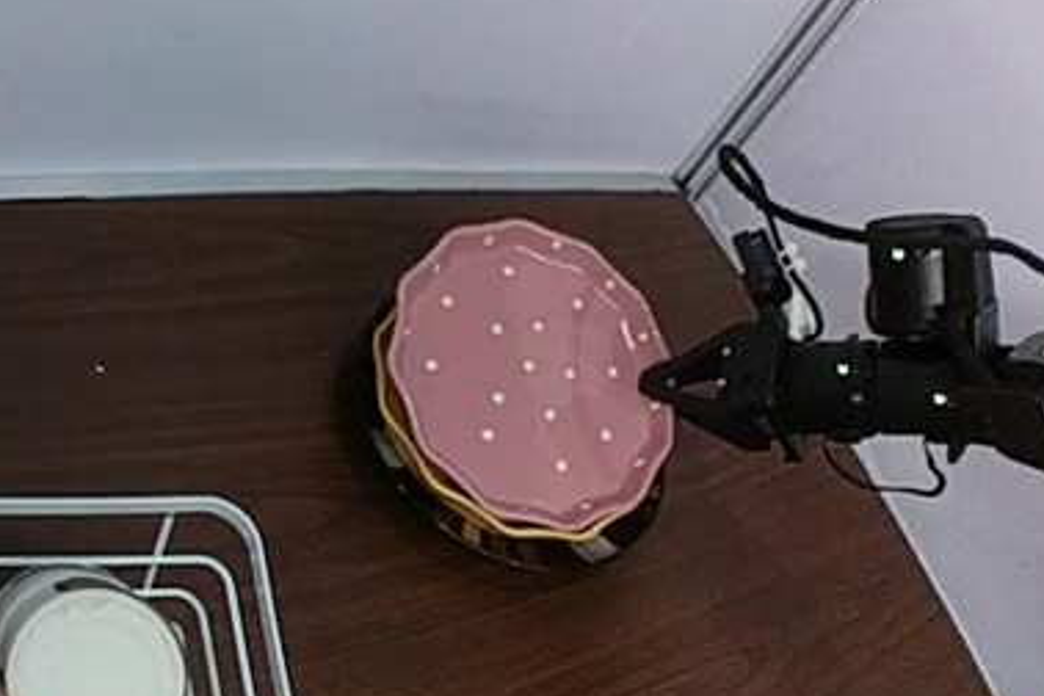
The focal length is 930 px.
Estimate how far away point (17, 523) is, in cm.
43.4
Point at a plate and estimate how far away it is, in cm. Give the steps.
Pixel: (523, 343)
Edges: (419, 262), (644, 486)
Size in pixels = sqrt((644 - 419)^2 + (486 - 262)^2) = 317 px
Physical size: about 19.5 cm
Distance = focal length * physical size / size in pixels = 930 * 19.5 / 317 = 57.2 cm
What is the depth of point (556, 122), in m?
0.784
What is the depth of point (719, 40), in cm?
77.9
